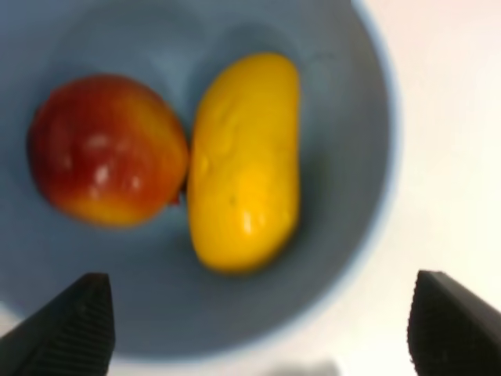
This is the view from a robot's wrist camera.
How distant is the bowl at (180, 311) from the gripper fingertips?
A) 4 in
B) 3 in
A

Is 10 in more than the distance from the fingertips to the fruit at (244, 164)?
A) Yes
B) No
A

